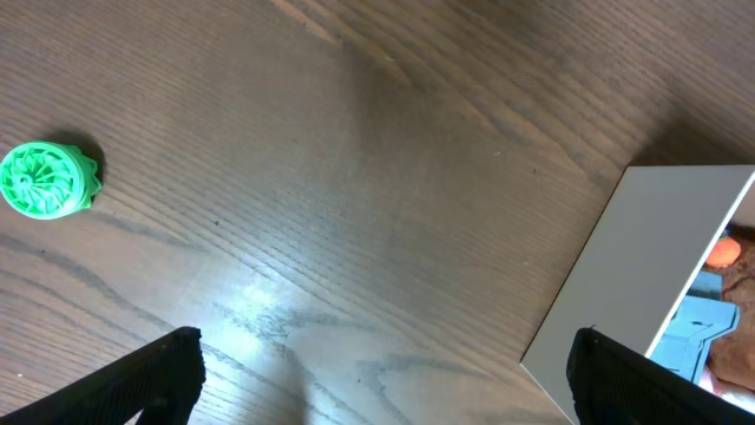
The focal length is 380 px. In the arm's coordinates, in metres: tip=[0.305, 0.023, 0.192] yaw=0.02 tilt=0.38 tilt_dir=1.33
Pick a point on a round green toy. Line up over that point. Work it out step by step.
Round green toy: at (51, 183)
Spot straight below the gripper: (351, 233)
Offset right in the picture ≈ -0.199 m
Offset up in the picture ≈ 0.037 m
Picture right, in the arm's axes = (cos(yaw), sin(yaw)) = (cos(0.02), sin(0.02)) = (1.000, 0.020)
Picture up, in the arm's axes = (-sin(yaw), cos(yaw)) = (-0.020, 1.000)
Move = offset right * picture right + offset up * picture up = -0.199 * (1.000, 0.020) + 0.037 * (-0.020, 1.000) = (-0.200, 0.033) m
New position = tip + move = (0.305, 0.023) + (-0.200, 0.033) = (0.105, 0.056) m
Length of the move = sqrt((-0.200)^2 + 0.033^2) = 0.203 m
Already lined up (within 0.02 m)? 0.203 >= 0.02, so no
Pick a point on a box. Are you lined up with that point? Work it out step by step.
Box: at (675, 204)
Spot straight below the gripper: (351, 233)
Offset right in the picture ≈ 0.208 m
Offset up in the picture ≈ 0.029 m
Picture right, in the arm's axes = (cos(yaw), sin(yaw)) = (cos(0.02), sin(0.02)) = (1.000, 0.020)
Picture up, in the arm's axes = (-sin(yaw), cos(yaw)) = (-0.020, 1.000)
Move = offset right * picture right + offset up * picture up = 0.208 * (1.000, 0.020) + 0.029 * (-0.020, 1.000) = (0.207, 0.033) m
New position = tip + move = (0.305, 0.023) + (0.207, 0.033) = (0.512, 0.056) m
Length of the move = sqrt(0.207^2 + 0.033^2) = 0.210 m
Lined up (within 0.02 m)? 0.210 >= 0.02, so no
